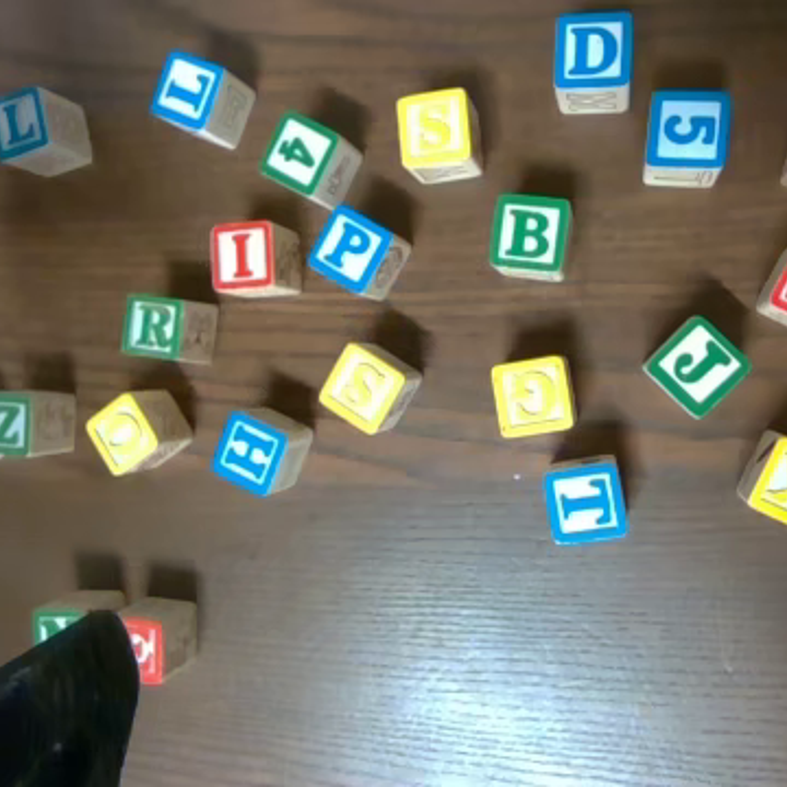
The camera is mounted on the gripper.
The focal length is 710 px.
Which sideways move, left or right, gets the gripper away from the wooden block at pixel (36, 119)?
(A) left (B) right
B
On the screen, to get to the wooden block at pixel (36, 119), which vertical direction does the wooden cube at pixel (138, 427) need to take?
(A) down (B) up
B
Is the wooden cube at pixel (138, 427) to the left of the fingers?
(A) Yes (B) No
A
